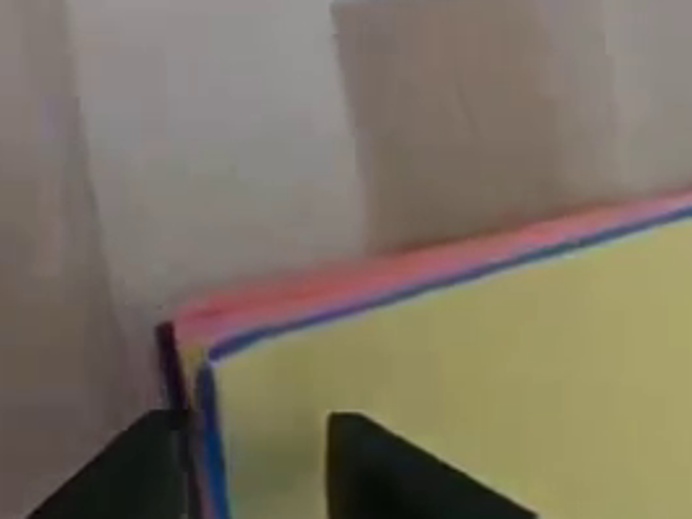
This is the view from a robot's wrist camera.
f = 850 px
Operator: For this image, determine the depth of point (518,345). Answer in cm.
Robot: 13.9 centimetres.
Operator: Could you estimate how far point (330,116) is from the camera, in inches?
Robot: 5.0 inches.
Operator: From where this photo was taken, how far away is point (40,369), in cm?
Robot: 11.0 centimetres.
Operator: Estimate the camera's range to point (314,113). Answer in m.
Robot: 0.125 metres.
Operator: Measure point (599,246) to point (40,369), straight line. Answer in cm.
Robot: 9.0 centimetres.
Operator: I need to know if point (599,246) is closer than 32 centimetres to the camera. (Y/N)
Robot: Y.
